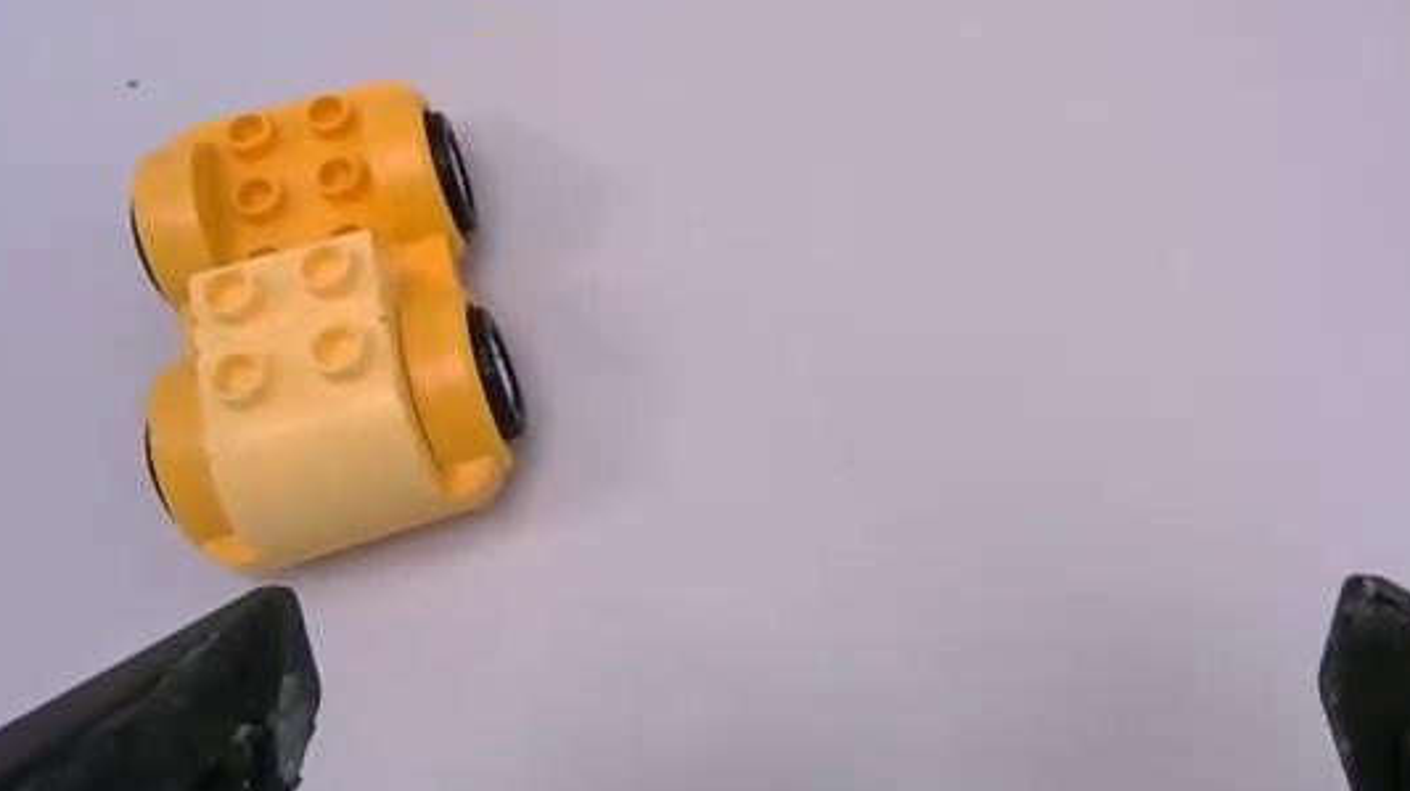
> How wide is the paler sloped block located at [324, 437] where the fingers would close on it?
53 mm.
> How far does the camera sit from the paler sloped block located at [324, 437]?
171 mm.
